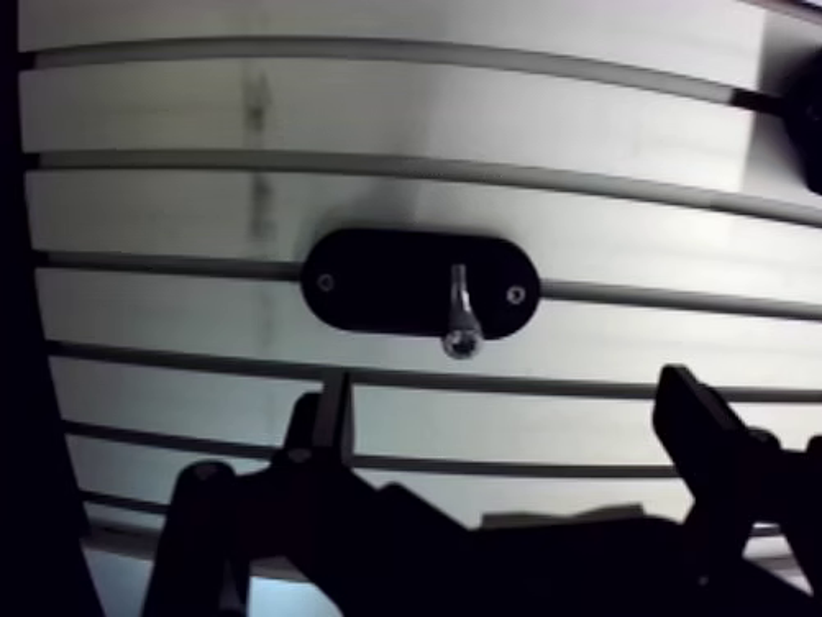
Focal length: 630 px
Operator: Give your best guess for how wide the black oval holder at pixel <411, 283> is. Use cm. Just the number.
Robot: 4.4
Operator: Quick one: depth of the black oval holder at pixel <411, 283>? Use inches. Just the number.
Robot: 10.5
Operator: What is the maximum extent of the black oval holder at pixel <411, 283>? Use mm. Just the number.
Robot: 104
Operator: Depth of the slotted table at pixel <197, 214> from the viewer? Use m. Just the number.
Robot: 0.273
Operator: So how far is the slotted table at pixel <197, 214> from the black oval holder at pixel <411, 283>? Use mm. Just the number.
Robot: 101
